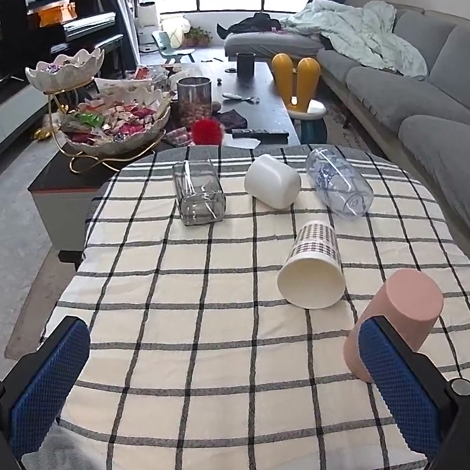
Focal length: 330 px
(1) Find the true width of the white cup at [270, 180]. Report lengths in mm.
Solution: 82 millimetres
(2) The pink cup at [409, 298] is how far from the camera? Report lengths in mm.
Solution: 235 millimetres
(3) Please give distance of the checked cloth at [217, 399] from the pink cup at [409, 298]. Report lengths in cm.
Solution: 19.5 centimetres
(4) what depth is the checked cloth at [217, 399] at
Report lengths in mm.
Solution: 278 millimetres
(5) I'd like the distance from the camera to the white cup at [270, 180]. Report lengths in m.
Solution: 0.464 metres
